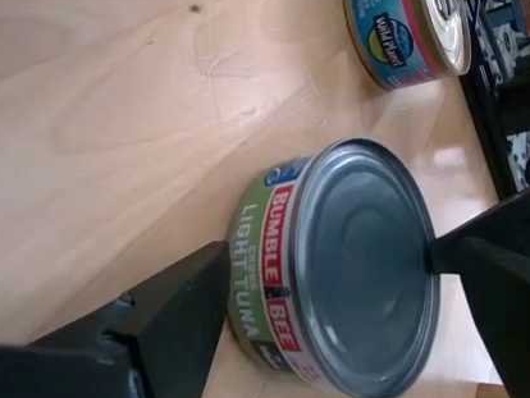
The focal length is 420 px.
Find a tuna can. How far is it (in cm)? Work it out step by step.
Position in the image: (336, 294)
Opposite edges: (334, 145), (334, 389)
Size in pixels = 389 - 145 = 244 px
Real size: about 7.5 cm
Distance from the camera = focal length * real size / size in pixels = 420 * 7.5 / 244 = 12.9 cm
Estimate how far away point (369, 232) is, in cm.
14.8
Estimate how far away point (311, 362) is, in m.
0.12
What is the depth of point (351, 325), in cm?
13.0
